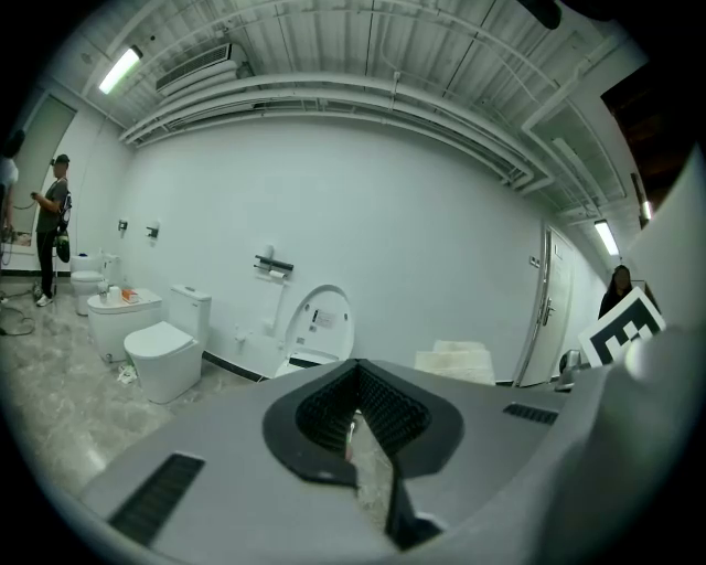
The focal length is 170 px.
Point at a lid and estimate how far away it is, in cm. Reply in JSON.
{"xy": [322, 330], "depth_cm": 105.3}
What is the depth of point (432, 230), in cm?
127.4
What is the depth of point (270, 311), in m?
1.167
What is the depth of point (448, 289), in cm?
127.0
